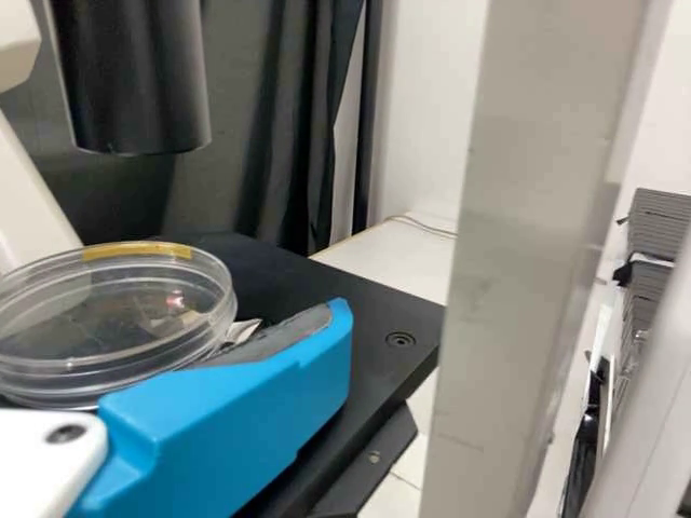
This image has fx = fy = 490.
Estimate depth: the point at x=673, y=432. A rough figure will do.
Answer: The depth is 128 millimetres.
